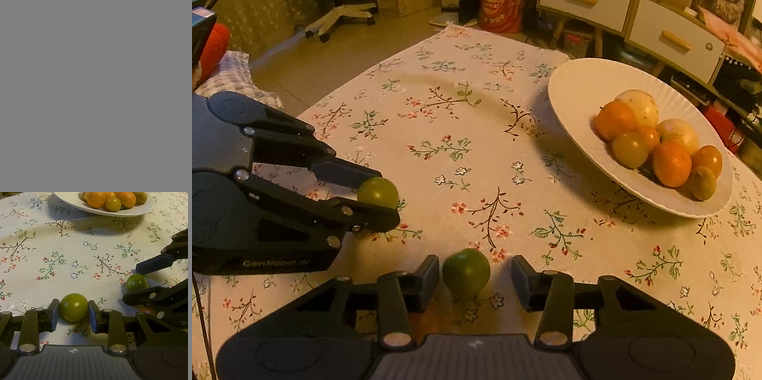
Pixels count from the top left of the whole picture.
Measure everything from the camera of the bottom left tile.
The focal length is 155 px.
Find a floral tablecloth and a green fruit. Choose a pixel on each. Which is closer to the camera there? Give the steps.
Floral tablecloth: at (16, 250), depth ≈ 22.1 cm
Green fruit: at (73, 307), depth ≈ 14.1 cm
Compare the depths: 14.1 < 22.1
Closer to the camera: green fruit
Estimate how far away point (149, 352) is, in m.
0.052
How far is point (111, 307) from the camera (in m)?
0.171
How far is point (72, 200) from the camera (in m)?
0.281
